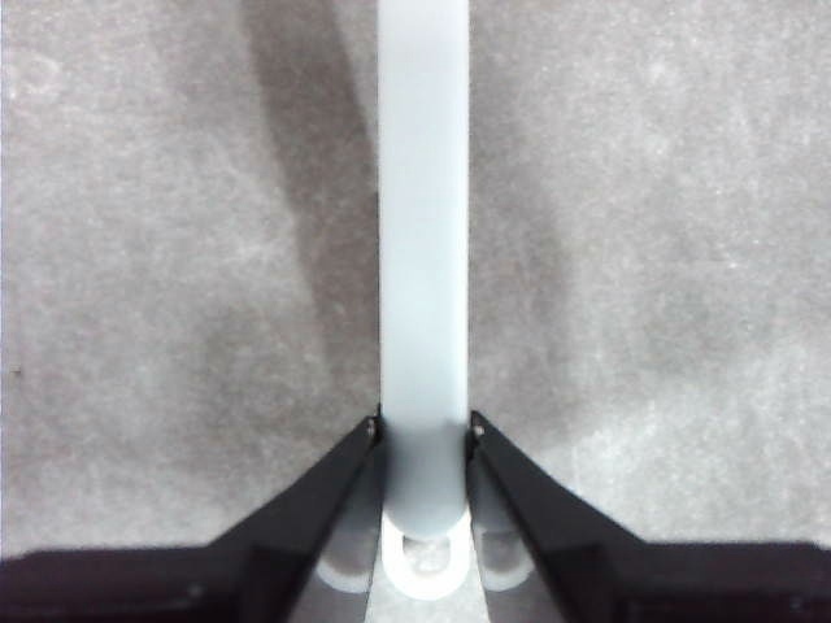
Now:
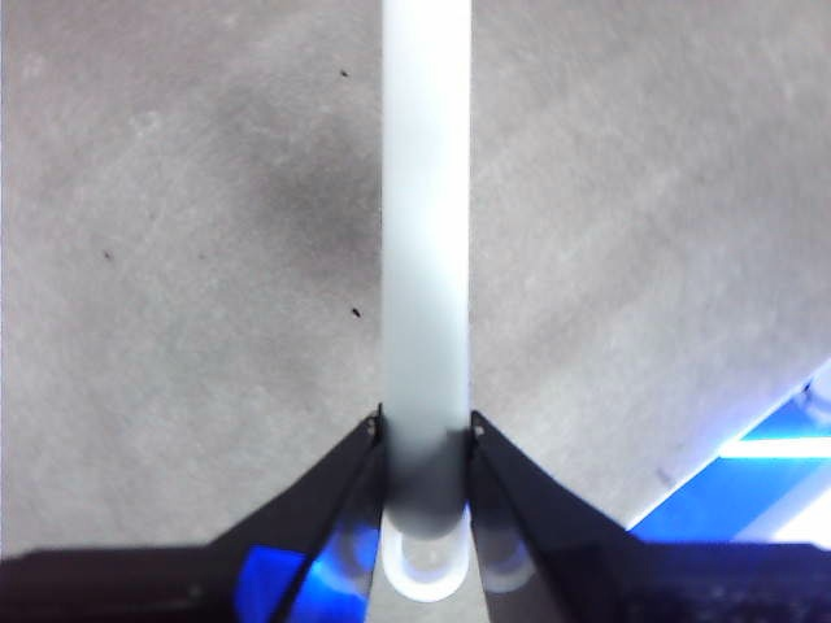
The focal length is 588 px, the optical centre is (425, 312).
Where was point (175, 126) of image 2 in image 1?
[93, 98]
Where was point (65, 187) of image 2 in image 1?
out of view
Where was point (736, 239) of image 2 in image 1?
out of view
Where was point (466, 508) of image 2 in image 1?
moved
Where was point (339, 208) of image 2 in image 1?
[312, 363]
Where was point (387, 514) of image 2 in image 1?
moved
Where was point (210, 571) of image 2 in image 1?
on the gripper
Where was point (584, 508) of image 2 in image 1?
on the gripper
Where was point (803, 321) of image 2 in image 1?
out of view
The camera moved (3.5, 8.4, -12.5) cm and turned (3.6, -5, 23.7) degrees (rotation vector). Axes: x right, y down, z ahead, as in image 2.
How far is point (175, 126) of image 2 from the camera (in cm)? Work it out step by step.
Same point in image 1: (93, 98)
Lens distortion: small
Corrected for the turn = (93, 98) rotated by (-3.6, 5, -23.7) degrees = (114, 278)
Parallax in y = 278 - 126 = 152 px
Pixels from centre = 278 - 312 = -34 px
Depth = (focal length * move down - pixels from centre * move ahead) / parallax = (588 * 8.4 - (-34) * (-12.5)) / 152 = (4939.2 - 425) / 152 = 4514.2 / 152 = 29.7 cm
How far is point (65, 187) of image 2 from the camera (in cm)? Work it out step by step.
Same point in image 1: out of view, so can't triangulate
Depth by eye: about 29.5 cm
